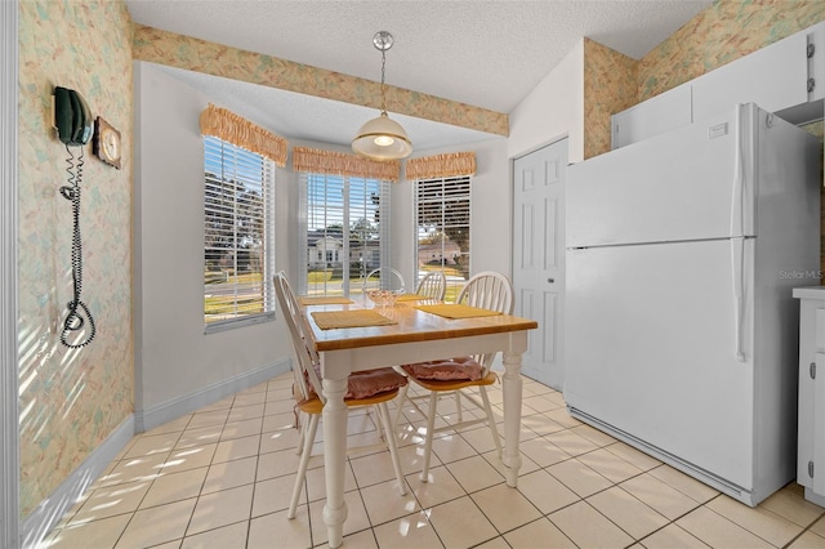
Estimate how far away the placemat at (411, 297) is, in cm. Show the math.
Edges: (397, 298), (429, 299)
Real size ≈ 22.8 cm
Size in pixels = √((429 - 397)² + (299 - 298)²) = 32 px
Focal length ≈ 340 px
Depth = focal length × real size / size in pixels = 340 × 22.8 / 32 = 242.2 cm
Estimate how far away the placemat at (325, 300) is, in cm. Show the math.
Edges: (299, 301), (351, 300)
Real size ≈ 35.1 cm
Size in pixels = √((351 - 299)² + (301 - 300)²) = 52 px
Depth = focal length × real size / size in pixels = 340 × 35.1 / 52 = 229.5 cm
